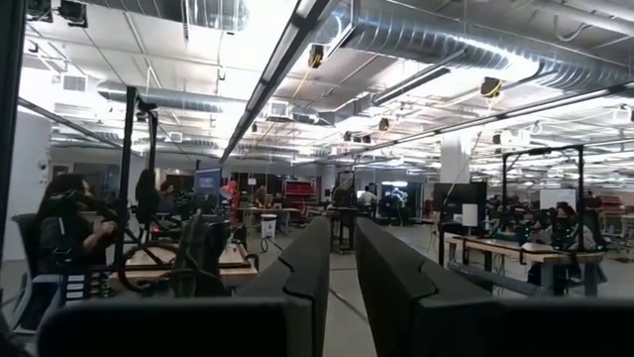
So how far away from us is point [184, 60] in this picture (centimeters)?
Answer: ~403.9 cm
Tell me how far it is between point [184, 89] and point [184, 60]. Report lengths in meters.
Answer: ~0.942 m
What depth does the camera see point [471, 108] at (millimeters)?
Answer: ~5244 mm
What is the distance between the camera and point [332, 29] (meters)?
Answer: ~2.680 m
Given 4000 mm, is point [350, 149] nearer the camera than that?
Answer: Nope
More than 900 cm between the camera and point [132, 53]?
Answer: Nope
